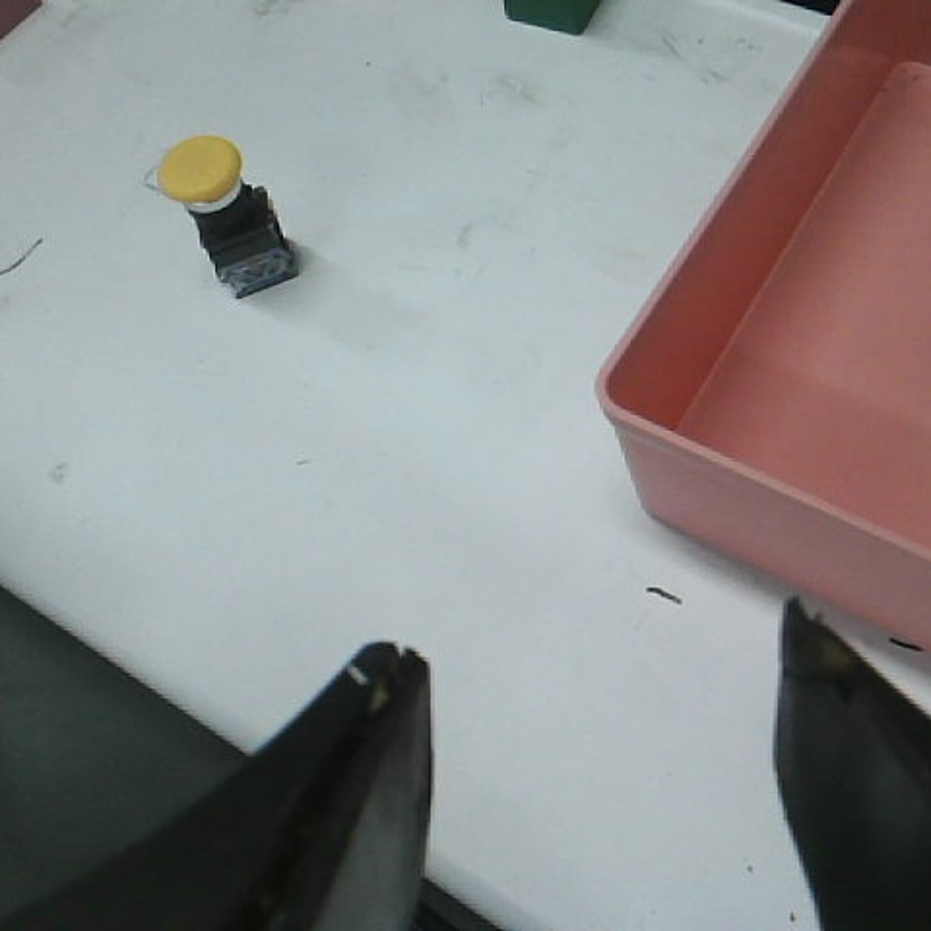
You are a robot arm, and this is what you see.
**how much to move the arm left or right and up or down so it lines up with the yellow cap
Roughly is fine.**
174 mm to the left; 33 mm up.

